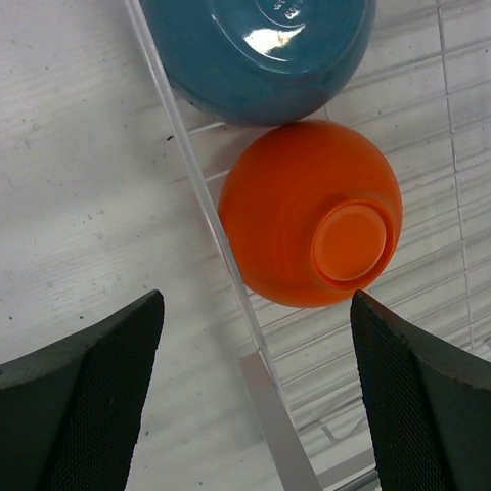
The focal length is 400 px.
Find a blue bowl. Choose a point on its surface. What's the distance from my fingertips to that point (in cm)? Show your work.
Where the fingertips would meet: pixel (252, 314), depth ~ 14.8 cm
Blue bowl: pixel (253, 61), depth ~ 16.4 cm
Ahead = object depth - fingertip depth = 16.4 - 14.8 = 1.6 cm
Right of the fingertips ~ -0.1 cm
Down from the fingertips ~ -10.2 cm
Straight-line distance = sqrt(ahead**2 + right**2 + down**2) = sqrt(1.6**2 + (-0.1)**2 + (-10.2)**2) = 10.3 cm
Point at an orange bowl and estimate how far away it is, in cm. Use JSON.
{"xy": [310, 207], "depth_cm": 18.9}
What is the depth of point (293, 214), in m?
0.192
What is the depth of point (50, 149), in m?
0.231
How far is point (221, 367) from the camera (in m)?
0.316
